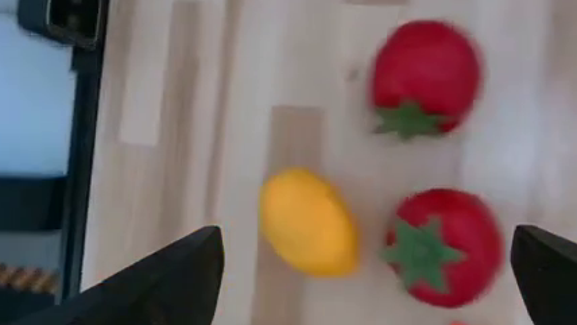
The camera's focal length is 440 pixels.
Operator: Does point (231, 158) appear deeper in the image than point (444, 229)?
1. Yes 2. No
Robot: 1
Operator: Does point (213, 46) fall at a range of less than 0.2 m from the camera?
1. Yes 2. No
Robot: 2
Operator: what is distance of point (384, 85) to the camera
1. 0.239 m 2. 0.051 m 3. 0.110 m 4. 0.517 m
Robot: 1
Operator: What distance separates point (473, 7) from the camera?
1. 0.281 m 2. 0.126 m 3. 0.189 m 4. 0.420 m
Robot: 1
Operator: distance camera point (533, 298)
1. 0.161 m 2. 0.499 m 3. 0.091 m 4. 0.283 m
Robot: 3
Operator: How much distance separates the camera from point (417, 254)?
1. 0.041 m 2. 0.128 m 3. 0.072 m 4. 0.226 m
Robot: 4
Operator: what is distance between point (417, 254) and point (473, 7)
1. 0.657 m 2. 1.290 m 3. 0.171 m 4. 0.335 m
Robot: 3
